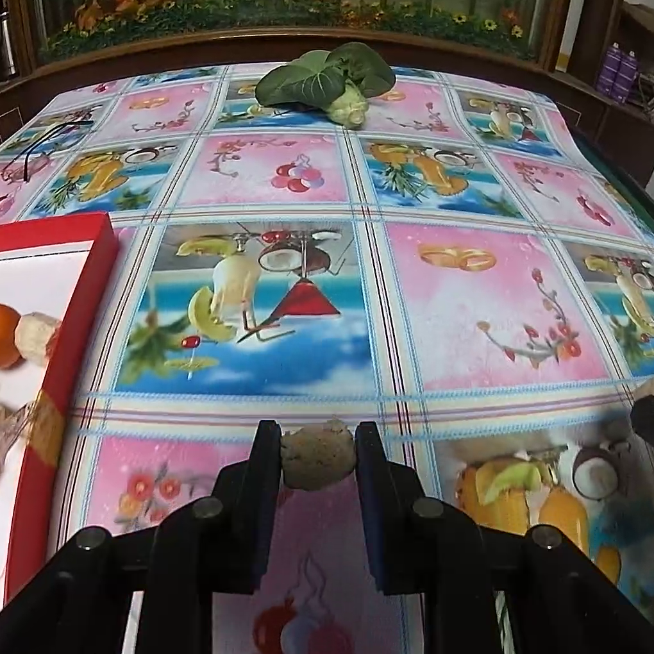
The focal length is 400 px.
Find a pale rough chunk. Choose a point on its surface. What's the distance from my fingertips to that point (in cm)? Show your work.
Where the fingertips would meet: at (316, 433), depth ≈ 13.1 cm
Pale rough chunk: at (320, 456), depth ≈ 11.2 cm
Ahead = object depth - fingertip depth = 11.2 - 13.1 = -1.9 cm
Right of the fingertips ≈ 0.1 cm
Down from the fingertips ≈ 0.2 cm
Distance = √(ahead² + right² + down²) = √((-1.9)² + 0.1² + 0.2²) = 1.9 cm
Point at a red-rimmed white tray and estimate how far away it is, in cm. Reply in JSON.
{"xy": [31, 263], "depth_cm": 21.3}
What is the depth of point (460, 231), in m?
0.256
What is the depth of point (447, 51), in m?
0.956
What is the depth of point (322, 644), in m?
0.107
